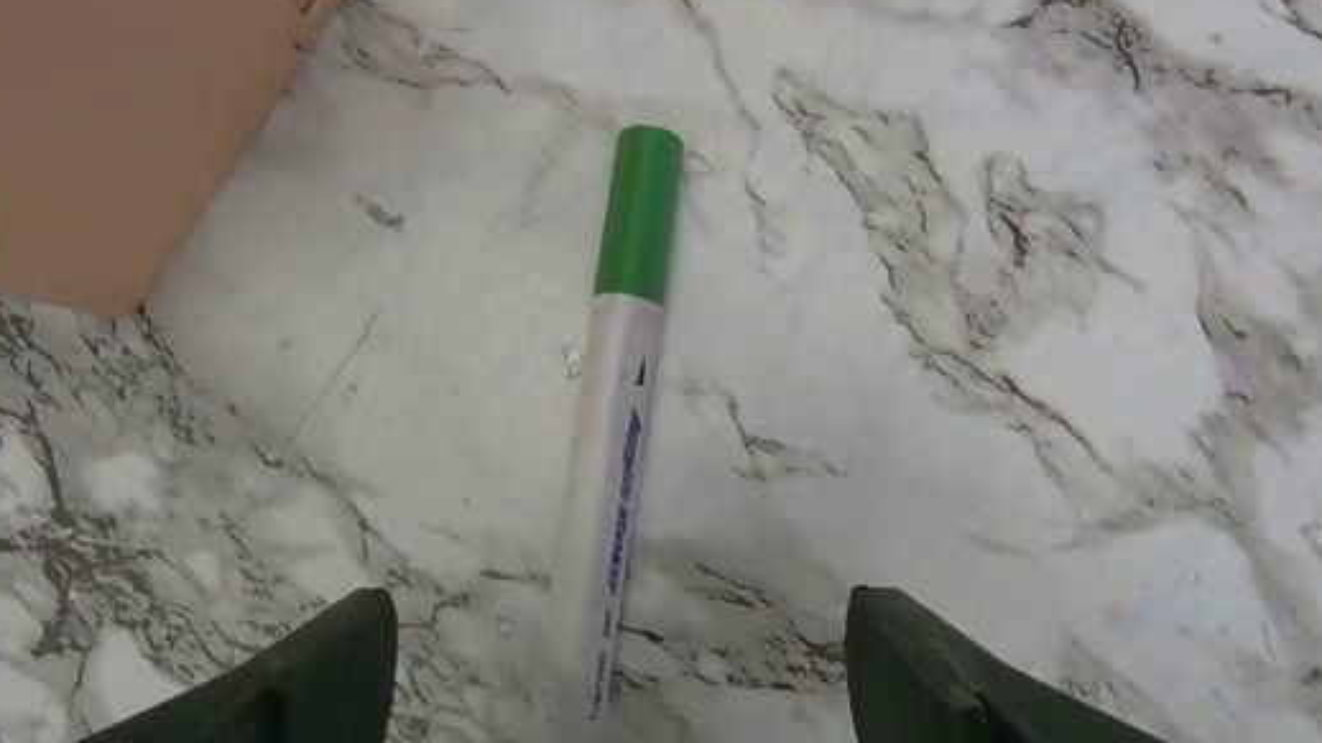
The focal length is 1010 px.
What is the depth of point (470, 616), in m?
0.190
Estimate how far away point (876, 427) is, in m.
0.185
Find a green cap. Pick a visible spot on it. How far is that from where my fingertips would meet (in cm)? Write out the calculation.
Where the fingertips would meet: at (622, 605), depth ~ 14.9 cm
Green cap: at (639, 241), depth ~ 18.0 cm
Forward = object depth - fingertip depth = 18.0 - 14.9 = 3.1 cm
Right of the fingertips ~ 0.2 cm
Down from the fingertips ~ -6.1 cm
Distance = sqrt(forward**2 + right**2 + down**2) = sqrt(3.1**2 + 0.2**2 + (-6.1)**2) = 6.8 cm
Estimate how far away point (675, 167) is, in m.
0.182
